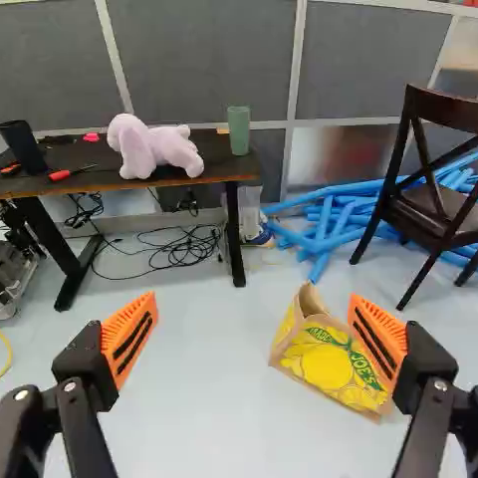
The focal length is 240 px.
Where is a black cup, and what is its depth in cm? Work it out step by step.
Position in the image: (17, 134)
Endpoints: (13, 152), (35, 142)
Apparent span = √((35 - 13)² + (152 - 142)²) = 24 px
Real span ≈ 7.7 cm
Distance = focal length · real span / apparent span = 240 · 7.7 / 24 = 77.0 cm
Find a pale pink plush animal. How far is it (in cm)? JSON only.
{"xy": [145, 148], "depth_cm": 75.4}
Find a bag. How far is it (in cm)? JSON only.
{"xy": [316, 349], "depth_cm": 87.7}
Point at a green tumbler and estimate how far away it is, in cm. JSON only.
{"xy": [238, 114], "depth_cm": 89.1}
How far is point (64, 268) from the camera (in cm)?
120.0
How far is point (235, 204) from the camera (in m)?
1.158
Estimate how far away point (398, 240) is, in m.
1.608
